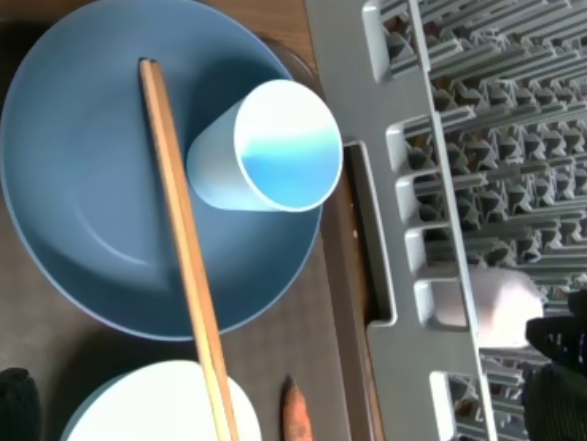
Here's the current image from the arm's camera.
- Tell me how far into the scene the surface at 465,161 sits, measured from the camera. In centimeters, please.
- 50.8 cm
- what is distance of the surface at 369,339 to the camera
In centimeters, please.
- 43.7 cm
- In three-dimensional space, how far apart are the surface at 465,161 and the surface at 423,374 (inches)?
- 8.5 in
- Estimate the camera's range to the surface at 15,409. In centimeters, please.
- 8.9 cm
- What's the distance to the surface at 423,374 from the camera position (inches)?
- 15.9 in
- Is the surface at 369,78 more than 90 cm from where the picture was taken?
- no
